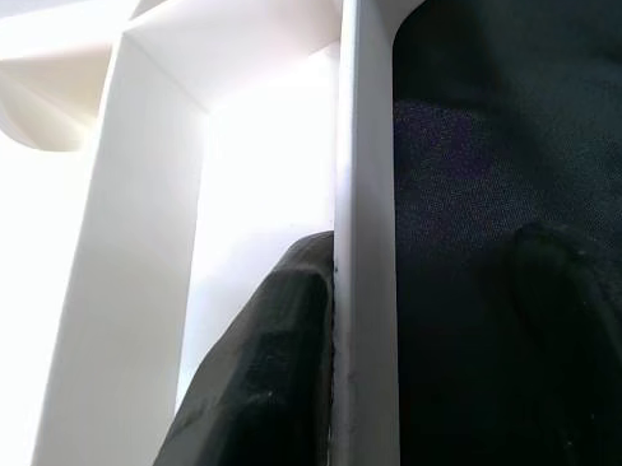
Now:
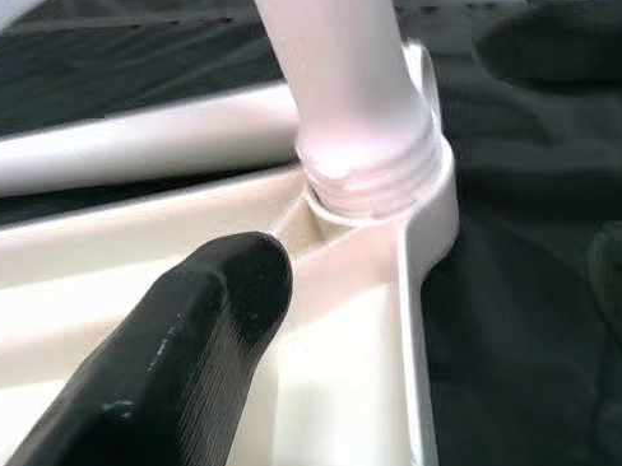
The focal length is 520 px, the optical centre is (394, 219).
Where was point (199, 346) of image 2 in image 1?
on the gripper
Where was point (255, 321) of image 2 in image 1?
on the gripper
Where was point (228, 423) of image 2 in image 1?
on the gripper
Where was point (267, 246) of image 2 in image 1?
on the gripper
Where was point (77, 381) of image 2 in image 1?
on the gripper
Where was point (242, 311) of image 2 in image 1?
on the gripper
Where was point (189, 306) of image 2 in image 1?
on the gripper
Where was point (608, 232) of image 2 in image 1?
on the gripper
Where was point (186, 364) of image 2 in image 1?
on the gripper
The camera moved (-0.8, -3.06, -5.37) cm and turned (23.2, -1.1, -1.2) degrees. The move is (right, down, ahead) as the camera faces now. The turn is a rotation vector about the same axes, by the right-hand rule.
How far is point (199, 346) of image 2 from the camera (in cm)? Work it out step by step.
Match in image 1: it moves with the camera, so can't triangulate
Depth ≈ 6.4 cm
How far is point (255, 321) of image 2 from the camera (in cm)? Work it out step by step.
Match in image 1: it moves with the camera, so can't triangulate
Depth ≈ 8.6 cm
